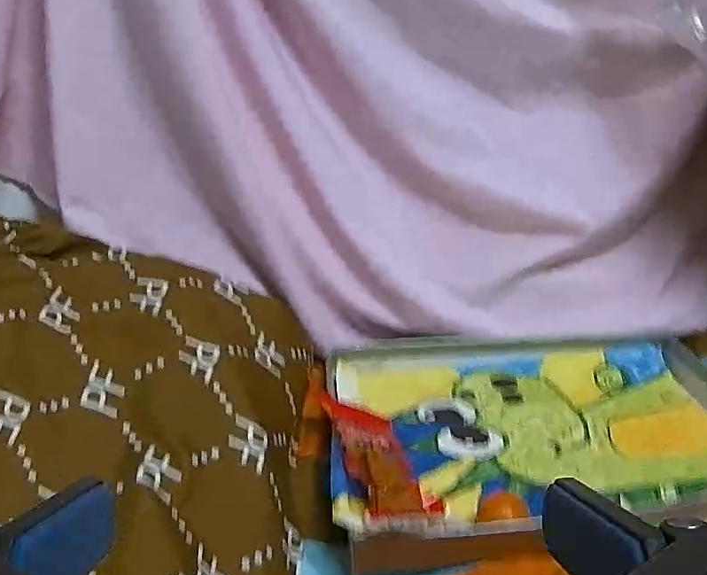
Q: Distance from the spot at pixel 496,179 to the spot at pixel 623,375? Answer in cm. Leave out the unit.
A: 23
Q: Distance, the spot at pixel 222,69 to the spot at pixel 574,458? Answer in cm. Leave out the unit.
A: 47
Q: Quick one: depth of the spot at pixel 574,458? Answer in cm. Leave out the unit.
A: 49
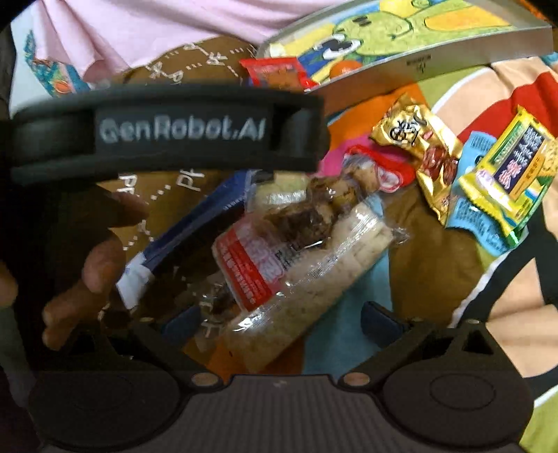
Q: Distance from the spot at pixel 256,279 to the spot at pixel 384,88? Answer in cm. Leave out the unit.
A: 19
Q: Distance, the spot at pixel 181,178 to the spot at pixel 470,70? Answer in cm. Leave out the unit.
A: 31
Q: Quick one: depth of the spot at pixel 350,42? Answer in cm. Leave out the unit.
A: 25
